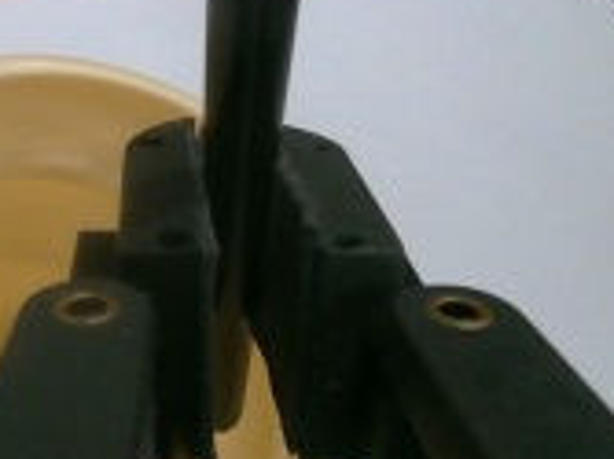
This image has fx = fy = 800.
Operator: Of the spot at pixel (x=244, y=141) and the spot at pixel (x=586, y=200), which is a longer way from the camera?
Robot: The spot at pixel (x=586, y=200) is farther.
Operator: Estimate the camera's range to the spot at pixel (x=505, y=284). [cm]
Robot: About 31.4 cm.
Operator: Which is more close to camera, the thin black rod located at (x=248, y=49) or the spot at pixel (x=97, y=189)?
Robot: Closer: the thin black rod located at (x=248, y=49)
